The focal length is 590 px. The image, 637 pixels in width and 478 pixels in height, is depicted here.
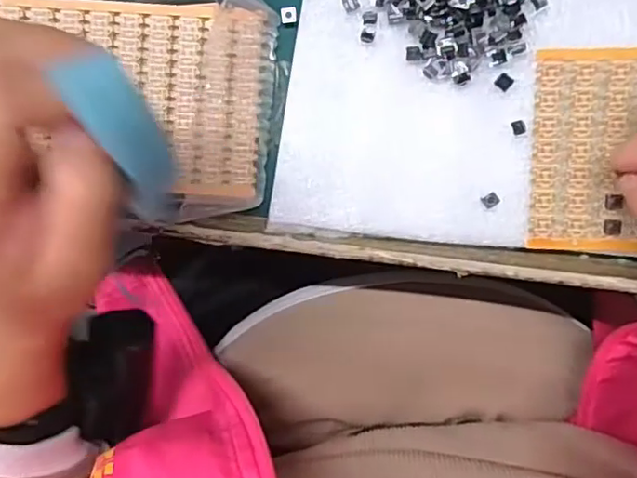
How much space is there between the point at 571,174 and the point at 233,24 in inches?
6.41

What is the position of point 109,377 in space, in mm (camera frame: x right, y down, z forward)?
(-101, 66, 274)

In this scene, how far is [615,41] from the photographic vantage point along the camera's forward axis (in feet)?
0.87

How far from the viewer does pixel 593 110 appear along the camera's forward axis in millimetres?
269

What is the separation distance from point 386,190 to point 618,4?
12.3 cm

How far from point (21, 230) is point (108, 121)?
0.04m

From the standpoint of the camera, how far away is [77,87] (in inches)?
6.05

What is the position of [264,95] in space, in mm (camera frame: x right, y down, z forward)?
(-26, -67, 272)

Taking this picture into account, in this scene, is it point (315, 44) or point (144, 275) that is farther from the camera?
point (144, 275)

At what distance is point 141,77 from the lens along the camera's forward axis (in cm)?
26.0

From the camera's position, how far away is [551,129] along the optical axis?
0.27m

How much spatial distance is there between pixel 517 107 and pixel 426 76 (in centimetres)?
4.1

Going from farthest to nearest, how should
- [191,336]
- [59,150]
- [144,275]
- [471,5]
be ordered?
[144,275] > [191,336] > [471,5] > [59,150]

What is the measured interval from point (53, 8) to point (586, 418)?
0.32 meters

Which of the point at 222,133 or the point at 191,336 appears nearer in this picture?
the point at 222,133

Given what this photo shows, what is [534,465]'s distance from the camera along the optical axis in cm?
26.9

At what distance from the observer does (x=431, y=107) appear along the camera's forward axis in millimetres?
268

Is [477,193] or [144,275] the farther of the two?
[144,275]

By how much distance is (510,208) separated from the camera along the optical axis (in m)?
0.28

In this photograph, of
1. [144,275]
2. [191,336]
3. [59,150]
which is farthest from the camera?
[144,275]

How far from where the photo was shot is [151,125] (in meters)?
0.17

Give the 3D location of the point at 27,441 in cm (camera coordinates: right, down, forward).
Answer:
(-12.5, 8.6, 24.2)
